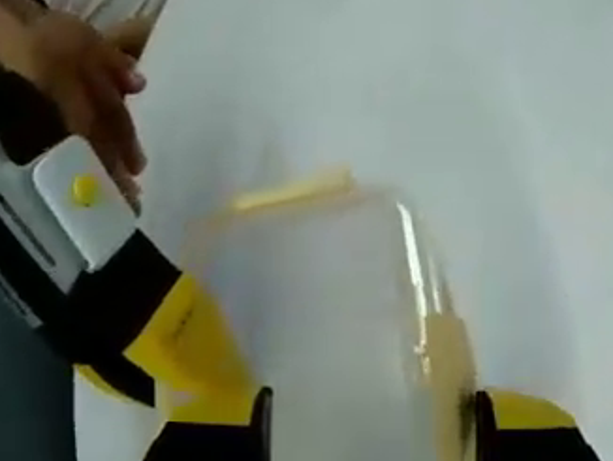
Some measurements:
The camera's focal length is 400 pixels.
From where the picture was taken, the point at <62, 179> is about 0.078m away.
From the viewpoint of this photo, the point at <267, 185> is 0.256m away.
In this photo, of the point at <397, 439> and the point at <531, 49>, the more distant one is the point at <531, 49>.
A string stretched from the point at <185, 224> to the point at <531, 49> would measure 0.271m.
